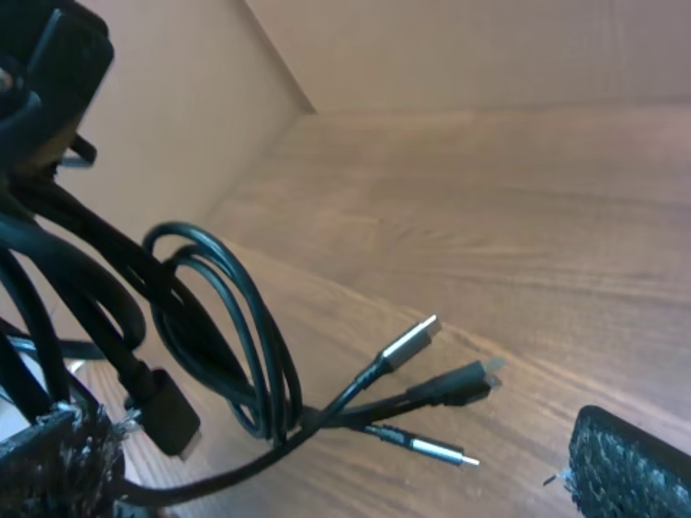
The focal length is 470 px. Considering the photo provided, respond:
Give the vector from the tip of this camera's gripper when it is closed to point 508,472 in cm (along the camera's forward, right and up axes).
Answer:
(30.1, 13.9, -14.8)

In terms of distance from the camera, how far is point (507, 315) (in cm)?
49.3

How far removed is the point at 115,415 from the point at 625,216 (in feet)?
2.54

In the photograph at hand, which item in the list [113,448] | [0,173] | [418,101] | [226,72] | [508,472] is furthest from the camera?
[226,72]

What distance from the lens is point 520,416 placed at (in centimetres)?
42.0

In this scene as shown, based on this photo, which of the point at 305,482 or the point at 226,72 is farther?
the point at 226,72

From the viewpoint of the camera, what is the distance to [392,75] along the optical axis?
838mm

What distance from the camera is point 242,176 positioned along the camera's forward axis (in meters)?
1.08

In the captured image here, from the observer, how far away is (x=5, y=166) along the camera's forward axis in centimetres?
11.7

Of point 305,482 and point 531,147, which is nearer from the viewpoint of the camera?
point 305,482

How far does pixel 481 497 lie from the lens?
39.5 cm

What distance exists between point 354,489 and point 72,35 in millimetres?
440

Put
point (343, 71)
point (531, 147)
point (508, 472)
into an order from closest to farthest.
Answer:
point (508, 472)
point (531, 147)
point (343, 71)

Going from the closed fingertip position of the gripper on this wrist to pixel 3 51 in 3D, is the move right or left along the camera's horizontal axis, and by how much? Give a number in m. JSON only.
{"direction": "left", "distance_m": 0.106}

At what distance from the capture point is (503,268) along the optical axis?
535 millimetres

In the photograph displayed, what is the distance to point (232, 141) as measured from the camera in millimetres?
1044

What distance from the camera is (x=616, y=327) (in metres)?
0.43

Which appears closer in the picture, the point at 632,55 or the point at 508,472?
the point at 508,472

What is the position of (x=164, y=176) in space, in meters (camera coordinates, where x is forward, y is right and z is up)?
(0.969, -0.376, 0.172)

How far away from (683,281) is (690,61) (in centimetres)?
27.2

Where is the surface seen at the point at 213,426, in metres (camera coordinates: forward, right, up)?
(0.617, -0.174, -0.222)

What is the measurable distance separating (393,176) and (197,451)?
498 mm

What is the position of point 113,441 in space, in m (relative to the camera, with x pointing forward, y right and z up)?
(0.093, -0.046, -0.036)

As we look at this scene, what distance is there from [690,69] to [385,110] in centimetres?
51.6

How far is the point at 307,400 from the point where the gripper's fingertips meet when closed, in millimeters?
487

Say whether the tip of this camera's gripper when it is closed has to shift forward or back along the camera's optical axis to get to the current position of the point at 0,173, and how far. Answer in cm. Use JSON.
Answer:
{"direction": "forward", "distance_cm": 1.9}
